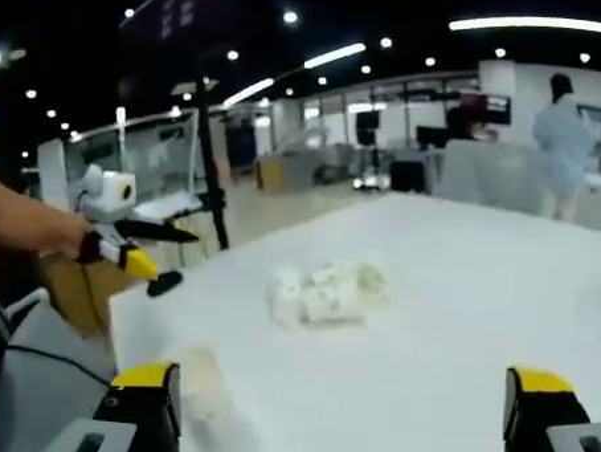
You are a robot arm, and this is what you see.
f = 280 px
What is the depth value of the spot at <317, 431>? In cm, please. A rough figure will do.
Its depth is about 23 cm.
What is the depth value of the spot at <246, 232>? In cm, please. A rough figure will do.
Its depth is about 351 cm.
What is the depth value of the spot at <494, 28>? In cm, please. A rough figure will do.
Its depth is about 270 cm.
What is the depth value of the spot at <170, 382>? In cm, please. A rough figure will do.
Its depth is about 9 cm.
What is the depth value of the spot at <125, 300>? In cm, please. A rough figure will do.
Its depth is about 57 cm.
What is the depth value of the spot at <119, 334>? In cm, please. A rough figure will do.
Its depth is about 43 cm.
